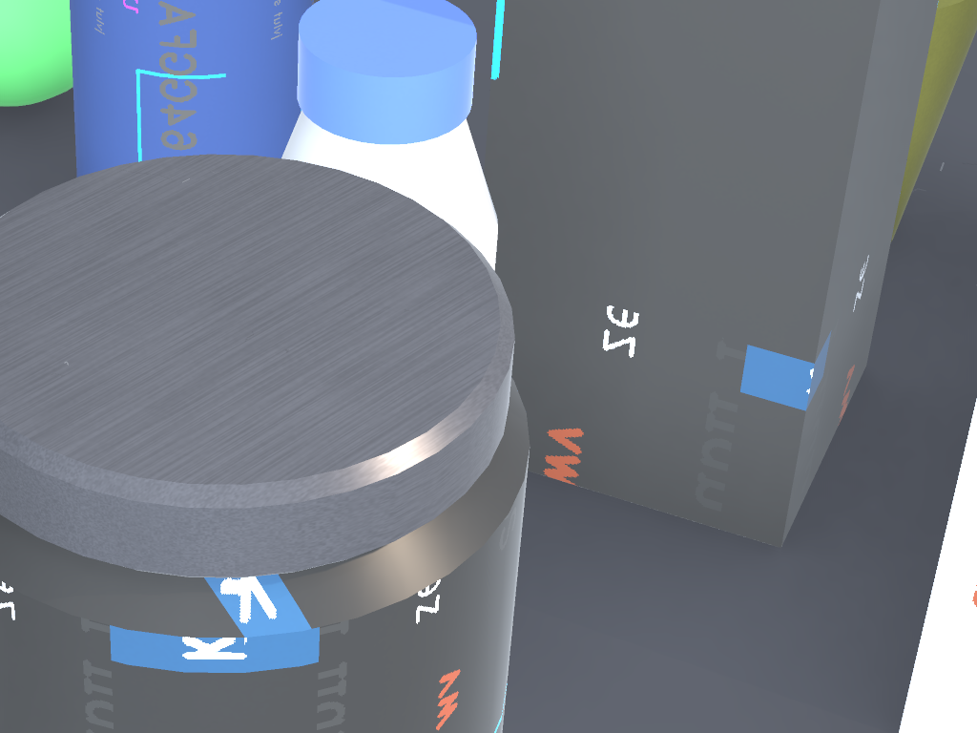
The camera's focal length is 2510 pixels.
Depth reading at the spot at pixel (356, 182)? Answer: 351 mm.
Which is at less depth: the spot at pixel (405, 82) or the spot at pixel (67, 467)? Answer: The spot at pixel (67, 467).
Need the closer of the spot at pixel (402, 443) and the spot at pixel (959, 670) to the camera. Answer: The spot at pixel (402, 443).
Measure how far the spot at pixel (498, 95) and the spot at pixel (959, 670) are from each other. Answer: 138 mm.
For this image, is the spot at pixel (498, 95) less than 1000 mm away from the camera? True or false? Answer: True.
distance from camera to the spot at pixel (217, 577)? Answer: 307 mm.
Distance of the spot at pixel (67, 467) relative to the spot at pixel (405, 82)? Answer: 131 mm.
